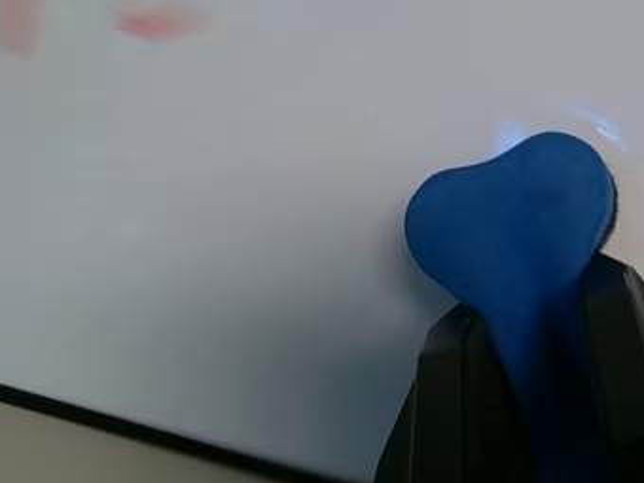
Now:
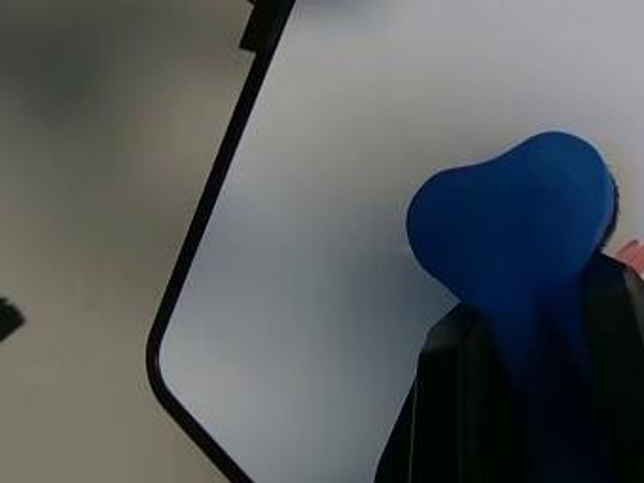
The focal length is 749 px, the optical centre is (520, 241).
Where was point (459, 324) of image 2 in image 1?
on the gripper
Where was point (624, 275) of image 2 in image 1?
on the gripper
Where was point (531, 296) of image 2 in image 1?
moved
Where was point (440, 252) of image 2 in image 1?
moved
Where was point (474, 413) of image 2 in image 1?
on the gripper
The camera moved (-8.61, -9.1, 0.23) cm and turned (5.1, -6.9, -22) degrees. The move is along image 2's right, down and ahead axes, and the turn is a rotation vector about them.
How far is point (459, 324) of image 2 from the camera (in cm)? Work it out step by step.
Same point in image 1: it moves with the camera, so can't triangulate
Depth ≈ 11.5 cm
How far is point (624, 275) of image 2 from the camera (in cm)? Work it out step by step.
Same point in image 1: it moves with the camera, so can't triangulate
Depth ≈ 11.3 cm
